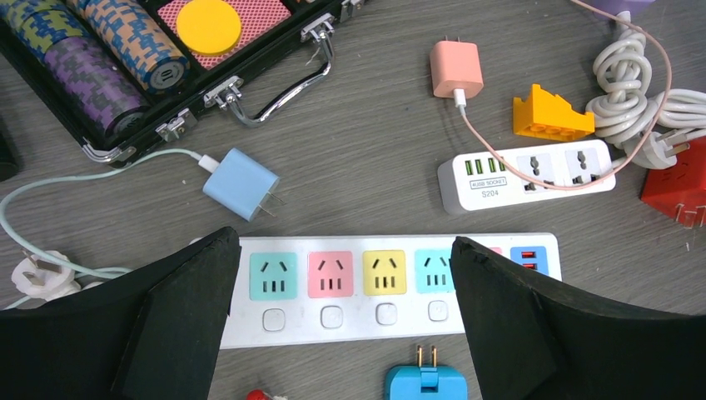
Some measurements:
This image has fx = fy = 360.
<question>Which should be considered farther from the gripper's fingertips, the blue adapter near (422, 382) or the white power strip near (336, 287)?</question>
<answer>The blue adapter</answer>
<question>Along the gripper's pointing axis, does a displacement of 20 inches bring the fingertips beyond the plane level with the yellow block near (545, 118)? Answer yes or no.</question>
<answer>Yes</answer>
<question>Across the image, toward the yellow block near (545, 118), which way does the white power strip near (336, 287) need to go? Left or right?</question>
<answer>Right</answer>
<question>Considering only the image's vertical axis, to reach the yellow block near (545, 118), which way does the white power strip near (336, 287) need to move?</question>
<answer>Up</answer>
